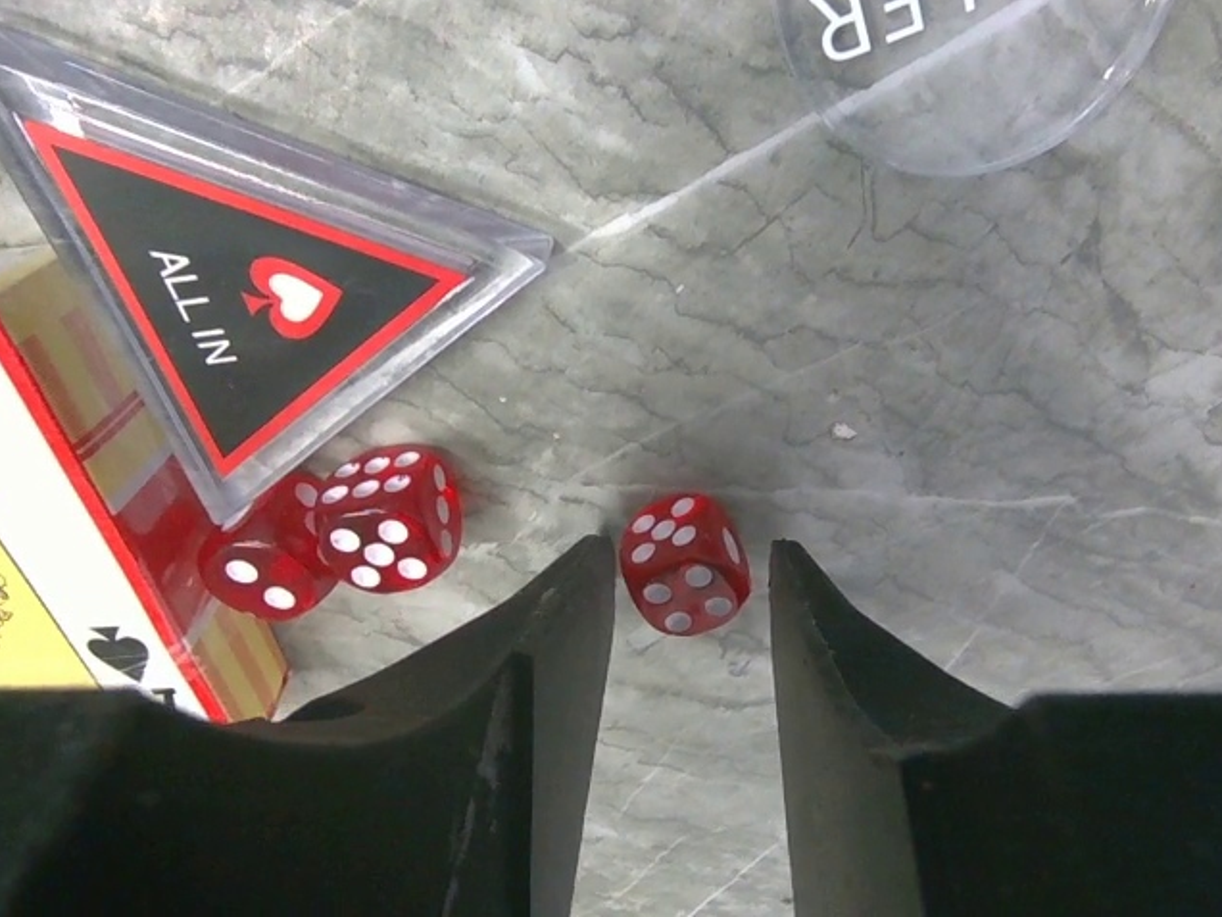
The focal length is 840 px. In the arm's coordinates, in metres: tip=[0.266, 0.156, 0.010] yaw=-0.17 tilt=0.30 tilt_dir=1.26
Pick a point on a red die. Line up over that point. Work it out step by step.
Red die: at (683, 562)
Spot straight below the gripper: (686, 556)
Offset right in the picture ≈ -0.001 m
Offset up in the picture ≈ 0.006 m
Picture right, in the arm's axes = (cos(yaw), sin(yaw)) = (cos(-0.17), sin(-0.17)) = (0.986, -0.169)
Picture up, in the arm's axes = (-sin(yaw), cos(yaw)) = (0.169, 0.986)
Move = offset right · picture right + offset up · picture up = -0.001 · (0.986, -0.169) + 0.006 · (0.169, 0.986) = (0.000, 0.006) m
Goal = tip + move = (0.266, 0.156) + (0.000, 0.006) = (0.266, 0.162) m
Distance to move = √(0.000² + 0.006²) = 0.006 m
Lined up before the move (within 0.02 m)? 0.006 < 0.02, so yes
